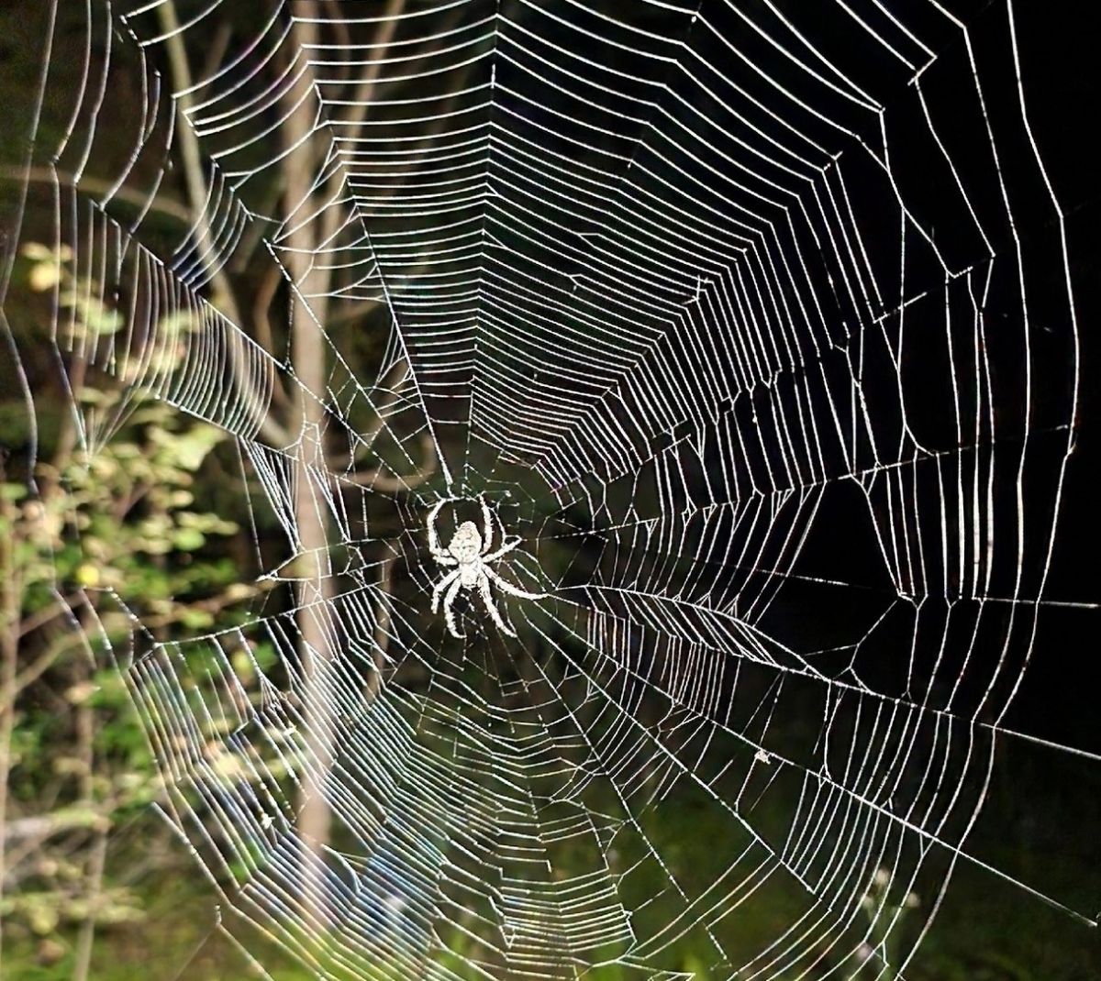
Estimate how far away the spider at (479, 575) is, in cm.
55.1
